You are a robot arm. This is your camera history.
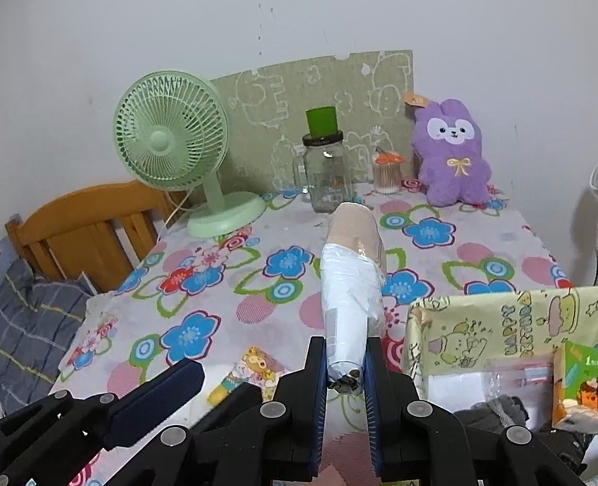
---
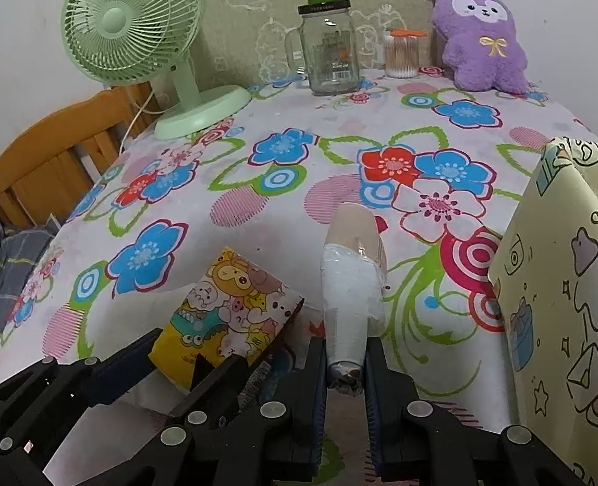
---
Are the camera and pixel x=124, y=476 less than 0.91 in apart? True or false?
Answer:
False
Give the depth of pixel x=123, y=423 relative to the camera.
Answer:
Depth: 6.0 in.
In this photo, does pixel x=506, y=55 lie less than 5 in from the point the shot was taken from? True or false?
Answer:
False
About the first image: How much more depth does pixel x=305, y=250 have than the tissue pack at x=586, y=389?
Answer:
Looks like 13.9 in.
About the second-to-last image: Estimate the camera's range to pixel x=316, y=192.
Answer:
I'd estimate 22.6 in.
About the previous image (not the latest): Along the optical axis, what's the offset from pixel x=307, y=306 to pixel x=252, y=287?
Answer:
About 2.3 in further away.
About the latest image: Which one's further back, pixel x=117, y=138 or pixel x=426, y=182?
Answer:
I'd go with pixel x=117, y=138.
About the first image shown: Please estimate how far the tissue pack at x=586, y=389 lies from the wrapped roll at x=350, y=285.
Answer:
Somewhere around 8.0 in.
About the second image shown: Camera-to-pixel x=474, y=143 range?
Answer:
10.6 in, roughly.
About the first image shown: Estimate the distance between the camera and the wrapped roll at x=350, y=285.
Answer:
4.9 in from the camera.
